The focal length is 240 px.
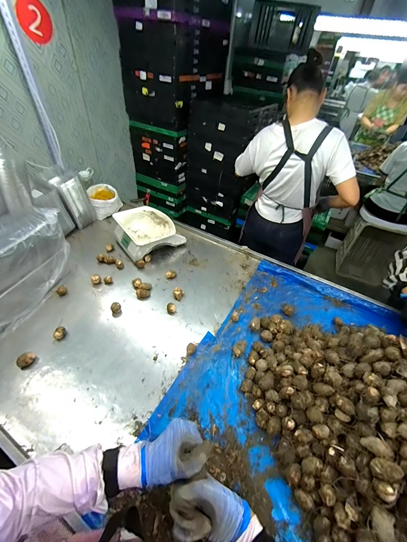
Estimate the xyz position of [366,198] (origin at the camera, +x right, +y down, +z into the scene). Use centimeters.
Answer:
(139.3, -62.4, 201.2)

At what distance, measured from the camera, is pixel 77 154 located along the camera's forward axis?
1.338 metres

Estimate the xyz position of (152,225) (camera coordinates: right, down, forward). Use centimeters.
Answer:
(-24.2, -21.5, 111.4)

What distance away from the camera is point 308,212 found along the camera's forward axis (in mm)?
1254

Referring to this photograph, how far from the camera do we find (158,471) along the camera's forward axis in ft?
1.260

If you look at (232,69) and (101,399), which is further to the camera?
(232,69)

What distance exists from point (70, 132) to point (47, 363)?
3.814ft

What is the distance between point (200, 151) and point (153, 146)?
1.021ft

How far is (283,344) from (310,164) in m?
0.776

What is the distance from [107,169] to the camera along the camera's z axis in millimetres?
1532

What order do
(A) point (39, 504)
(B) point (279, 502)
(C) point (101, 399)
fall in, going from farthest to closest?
1. (C) point (101, 399)
2. (B) point (279, 502)
3. (A) point (39, 504)

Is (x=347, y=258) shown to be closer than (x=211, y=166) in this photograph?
No

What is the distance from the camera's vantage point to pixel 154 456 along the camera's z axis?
39.8 cm

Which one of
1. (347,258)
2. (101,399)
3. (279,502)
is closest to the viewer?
(279,502)

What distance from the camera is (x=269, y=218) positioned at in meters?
1.329

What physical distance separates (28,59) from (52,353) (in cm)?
116.1

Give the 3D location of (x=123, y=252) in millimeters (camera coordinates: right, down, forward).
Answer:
(-388, -89, 1141)

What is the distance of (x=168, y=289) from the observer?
0.994 metres

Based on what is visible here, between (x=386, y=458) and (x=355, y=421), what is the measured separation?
84mm

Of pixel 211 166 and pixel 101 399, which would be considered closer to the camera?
pixel 101 399

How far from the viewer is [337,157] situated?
0.994 m

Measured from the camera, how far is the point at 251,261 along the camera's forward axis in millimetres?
1157

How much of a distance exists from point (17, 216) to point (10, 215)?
0.078 ft
